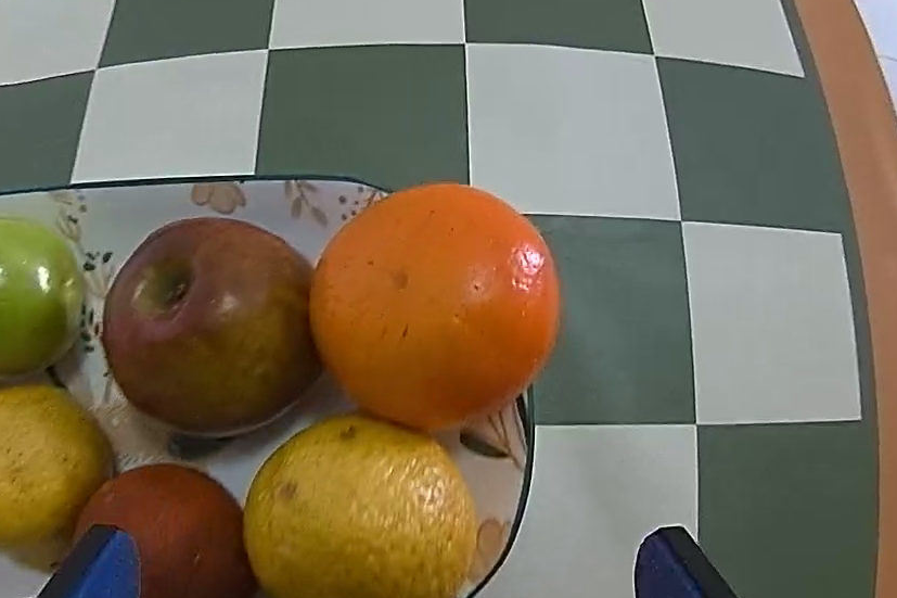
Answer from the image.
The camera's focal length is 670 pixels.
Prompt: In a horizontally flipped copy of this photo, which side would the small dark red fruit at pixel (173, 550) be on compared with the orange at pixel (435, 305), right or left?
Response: right

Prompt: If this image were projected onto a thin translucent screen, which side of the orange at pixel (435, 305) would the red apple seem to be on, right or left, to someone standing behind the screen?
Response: right

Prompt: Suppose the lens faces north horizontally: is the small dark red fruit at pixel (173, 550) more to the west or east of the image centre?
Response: west

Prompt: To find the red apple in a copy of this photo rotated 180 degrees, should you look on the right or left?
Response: right

